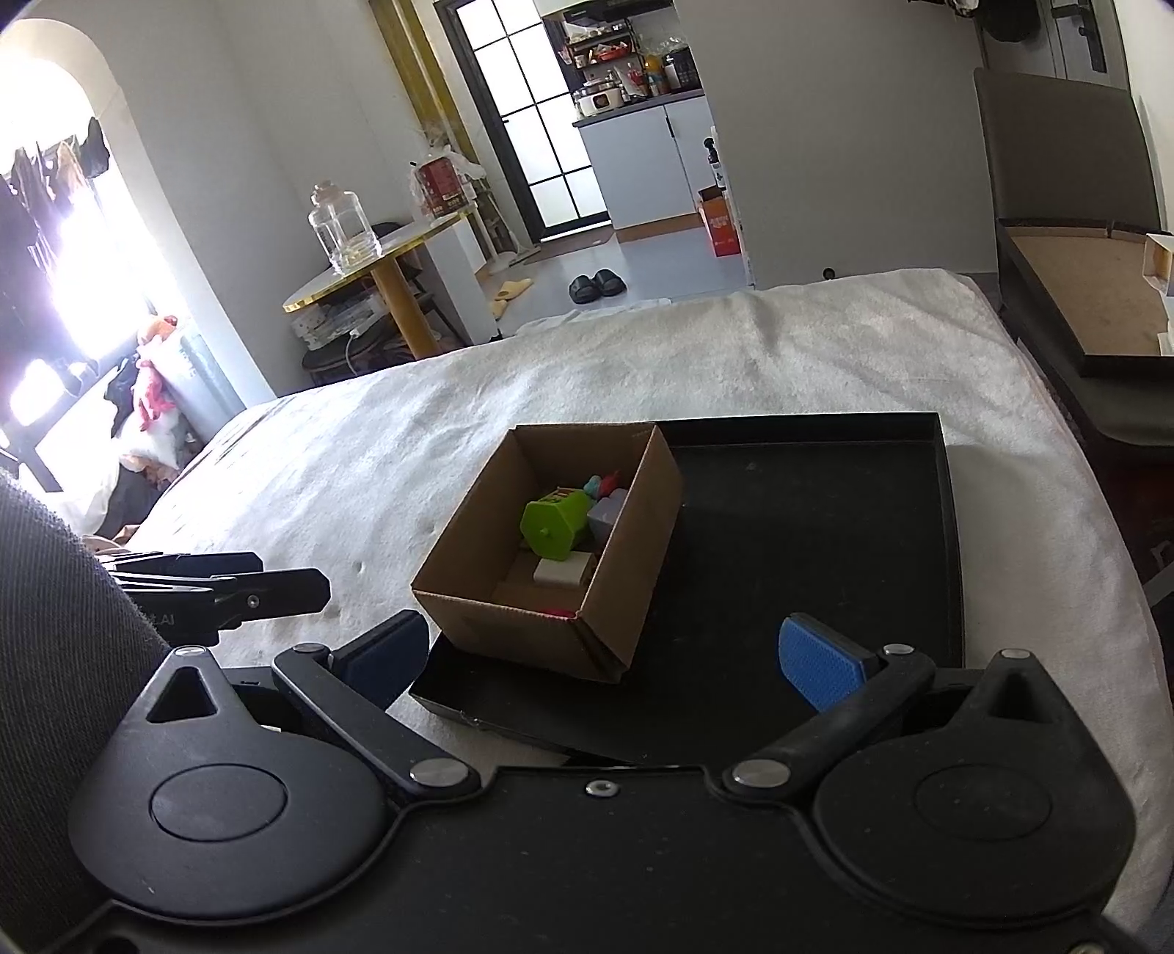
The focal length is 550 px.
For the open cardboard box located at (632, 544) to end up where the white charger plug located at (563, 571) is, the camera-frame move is 5.4 cm left, 3.1 cm down and 6.8 cm forward.
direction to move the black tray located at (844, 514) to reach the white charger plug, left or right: left
